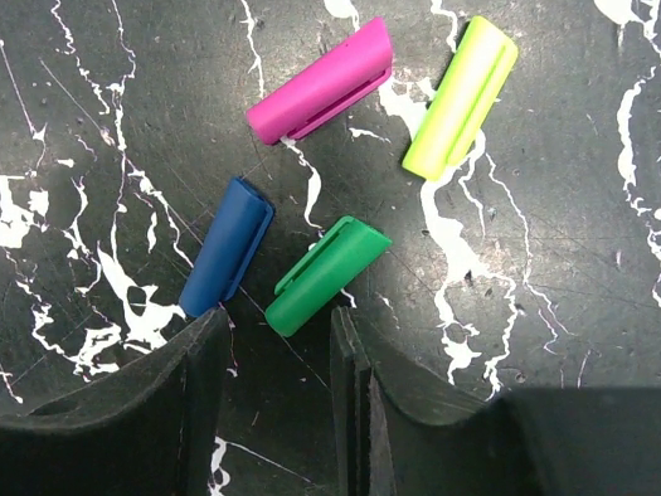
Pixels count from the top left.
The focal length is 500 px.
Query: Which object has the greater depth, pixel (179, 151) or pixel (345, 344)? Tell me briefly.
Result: Ranking pixel (179, 151) and pixel (345, 344) by depth, the farther comes out as pixel (179, 151).
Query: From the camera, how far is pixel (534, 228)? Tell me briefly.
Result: In camera coordinates, pixel (534, 228) has a depth of 14.5 cm.
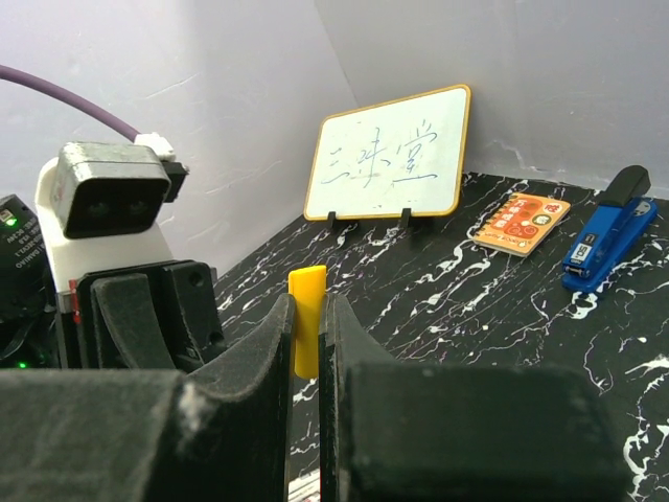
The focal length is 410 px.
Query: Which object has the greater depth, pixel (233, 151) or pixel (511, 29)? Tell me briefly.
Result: Ranking pixel (233, 151) and pixel (511, 29) by depth, the farther comes out as pixel (233, 151).
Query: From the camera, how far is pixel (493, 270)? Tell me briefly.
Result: In camera coordinates, pixel (493, 270) has a depth of 49.7 cm.
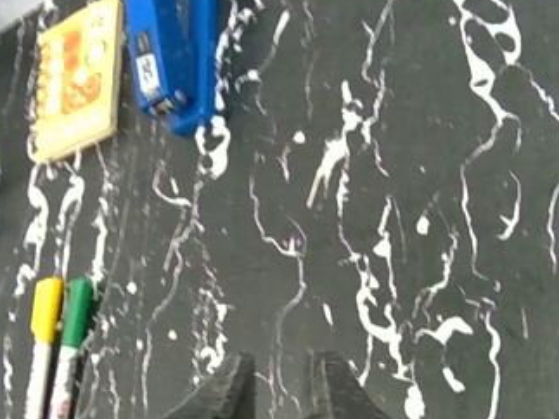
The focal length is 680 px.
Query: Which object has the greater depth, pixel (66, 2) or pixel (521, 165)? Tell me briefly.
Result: Ranking pixel (66, 2) and pixel (521, 165) by depth, the farther comes out as pixel (66, 2).
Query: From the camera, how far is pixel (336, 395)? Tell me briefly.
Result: In camera coordinates, pixel (336, 395) has a depth of 10.7 cm.
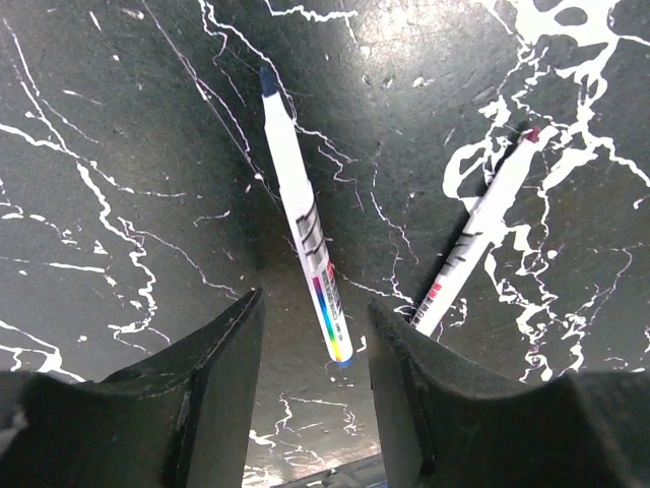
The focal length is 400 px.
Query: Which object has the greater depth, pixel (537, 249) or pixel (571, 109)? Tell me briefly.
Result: Ranking pixel (537, 249) and pixel (571, 109) by depth, the farther comes out as pixel (537, 249).
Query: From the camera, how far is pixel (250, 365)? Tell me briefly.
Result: In camera coordinates, pixel (250, 365) has a depth of 12.0 cm.
